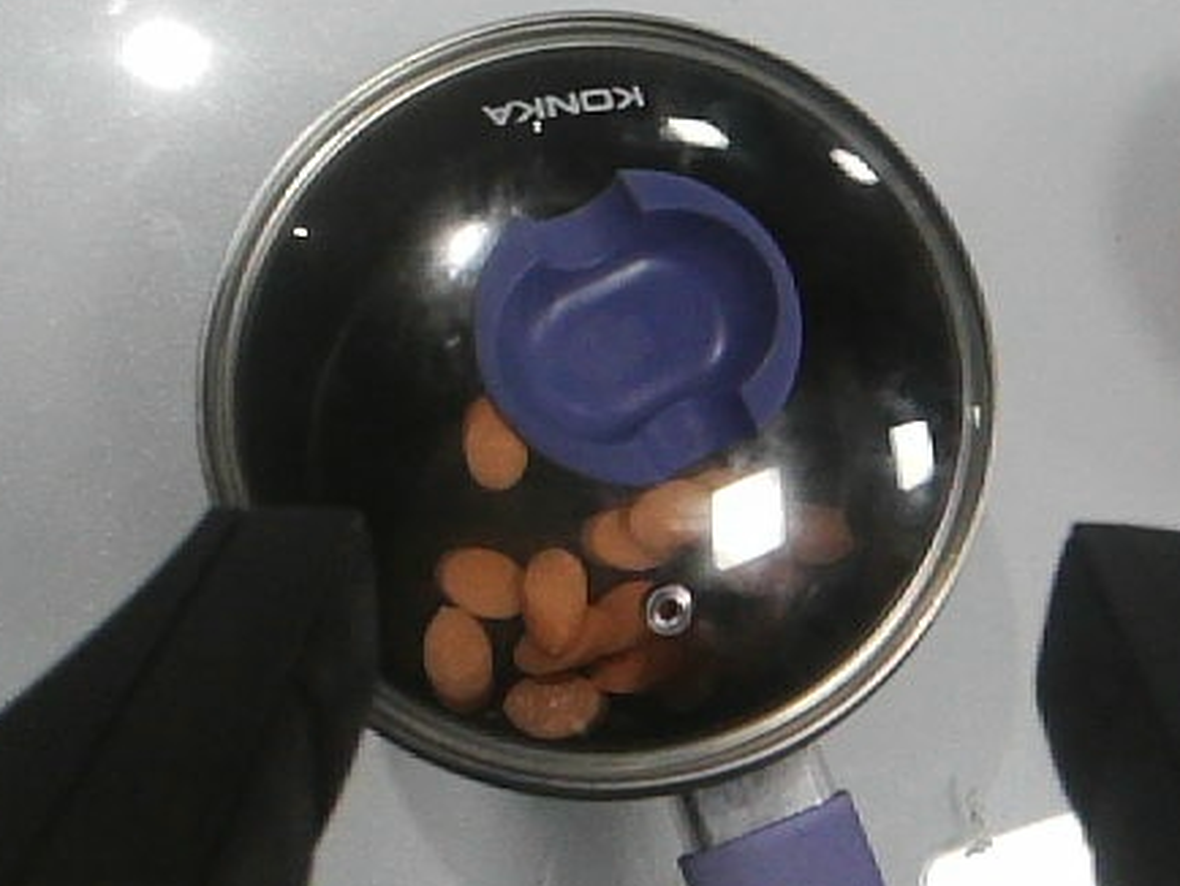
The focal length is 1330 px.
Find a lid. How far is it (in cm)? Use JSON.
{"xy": [545, 411], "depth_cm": 24.1}
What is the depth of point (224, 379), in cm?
28.1
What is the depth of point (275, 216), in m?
0.292
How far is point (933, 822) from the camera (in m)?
0.362
